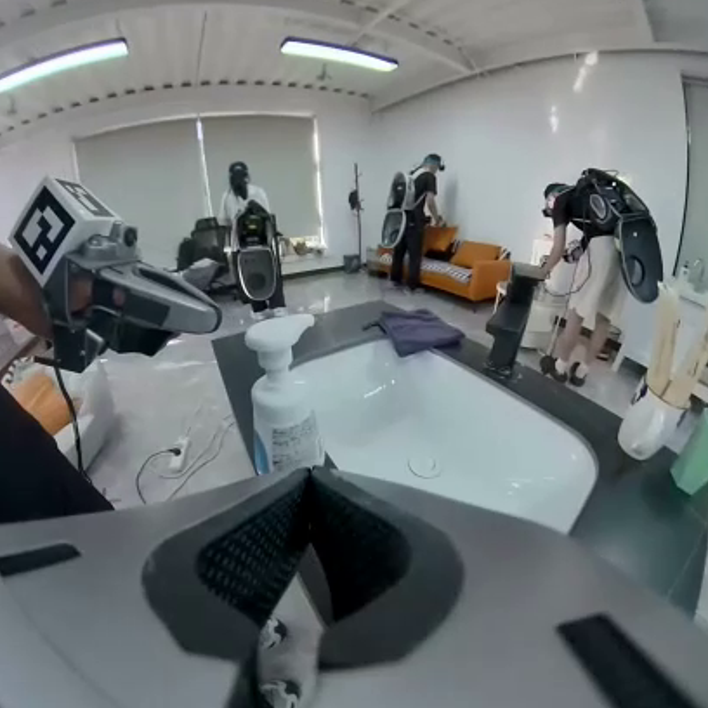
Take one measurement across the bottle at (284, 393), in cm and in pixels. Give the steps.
Actual size: about 4.1 cm
Opposite edges: (251, 397), (305, 392)
Size in the image = sqrt((305 - 251)^2 + (397 - 392)^2) = 54 px
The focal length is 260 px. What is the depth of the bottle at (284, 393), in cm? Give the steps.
Depth = focal length * actual size / size in the image = 260 * 4.1 / 54 = 19.7 cm
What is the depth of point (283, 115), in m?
3.029
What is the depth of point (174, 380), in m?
1.765
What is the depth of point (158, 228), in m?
3.006
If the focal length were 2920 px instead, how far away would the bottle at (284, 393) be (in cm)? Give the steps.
Depth = focal length * actual size / size in the image = 2920 * 4.1 / 54 = 221.7 cm
